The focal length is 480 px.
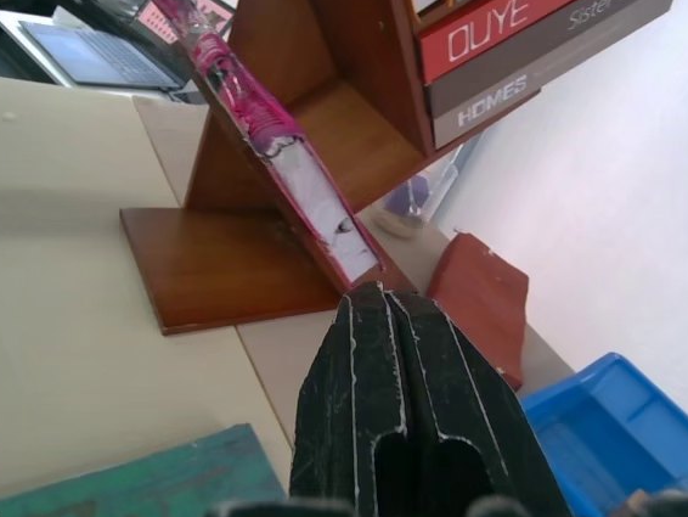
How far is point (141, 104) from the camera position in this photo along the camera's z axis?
0.669 m

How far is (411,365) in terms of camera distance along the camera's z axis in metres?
0.070

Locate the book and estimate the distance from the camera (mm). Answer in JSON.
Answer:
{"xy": [274, 157], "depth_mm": 254}

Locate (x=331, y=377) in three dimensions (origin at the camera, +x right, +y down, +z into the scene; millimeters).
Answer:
(-2, 16, 67)

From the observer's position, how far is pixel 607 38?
0.404m

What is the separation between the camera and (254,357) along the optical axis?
1.375 feet

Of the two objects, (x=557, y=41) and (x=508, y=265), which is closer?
(x=557, y=41)

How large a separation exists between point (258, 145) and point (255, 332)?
0.229 meters

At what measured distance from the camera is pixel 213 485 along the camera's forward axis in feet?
0.983

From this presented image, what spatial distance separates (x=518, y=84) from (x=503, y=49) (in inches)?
1.97

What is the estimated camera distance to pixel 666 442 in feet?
1.624

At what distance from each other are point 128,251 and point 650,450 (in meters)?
0.566

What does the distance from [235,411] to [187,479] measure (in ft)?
0.245

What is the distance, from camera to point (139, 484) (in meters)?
0.284

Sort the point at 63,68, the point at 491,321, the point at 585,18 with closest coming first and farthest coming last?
the point at 585,18
the point at 491,321
the point at 63,68

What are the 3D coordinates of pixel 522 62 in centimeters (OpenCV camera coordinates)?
(14.1, -15.5, 37.3)

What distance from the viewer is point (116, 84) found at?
988 millimetres

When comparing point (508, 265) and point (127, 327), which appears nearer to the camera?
point (127, 327)
